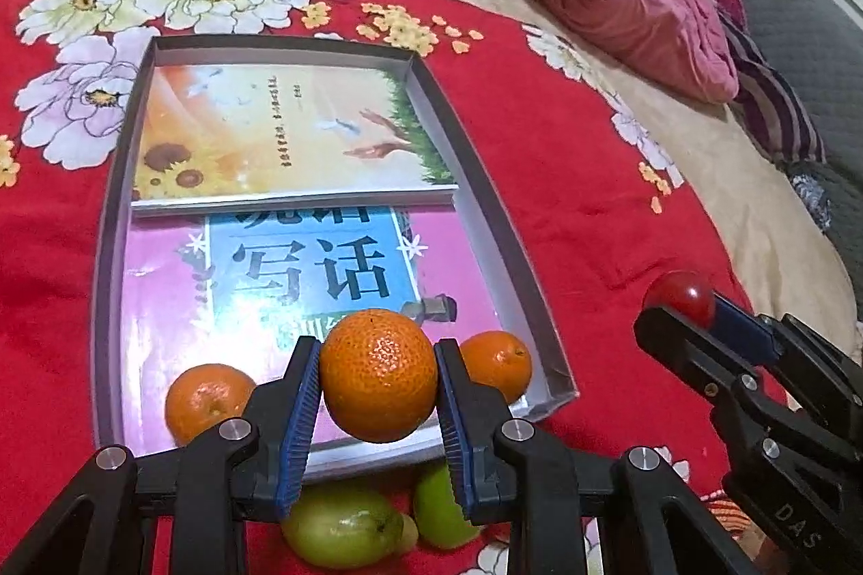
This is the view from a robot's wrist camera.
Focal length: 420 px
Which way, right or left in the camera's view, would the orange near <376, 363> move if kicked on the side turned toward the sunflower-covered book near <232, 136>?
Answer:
right
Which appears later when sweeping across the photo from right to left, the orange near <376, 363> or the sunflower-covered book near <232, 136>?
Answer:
the sunflower-covered book
